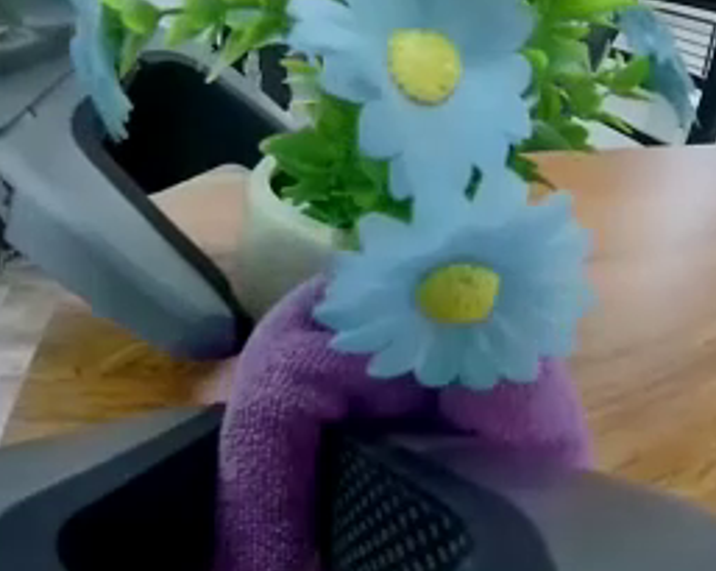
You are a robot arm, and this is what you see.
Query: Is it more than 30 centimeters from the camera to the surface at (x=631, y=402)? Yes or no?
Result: No
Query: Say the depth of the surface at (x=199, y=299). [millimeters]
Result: 112 millimeters
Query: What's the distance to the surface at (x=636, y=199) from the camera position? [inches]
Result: 12.2 inches
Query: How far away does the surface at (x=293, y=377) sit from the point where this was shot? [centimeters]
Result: 9.7 centimeters
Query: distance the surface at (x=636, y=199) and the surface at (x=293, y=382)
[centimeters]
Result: 32.9 centimeters
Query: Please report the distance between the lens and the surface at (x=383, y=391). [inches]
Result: 4.1 inches
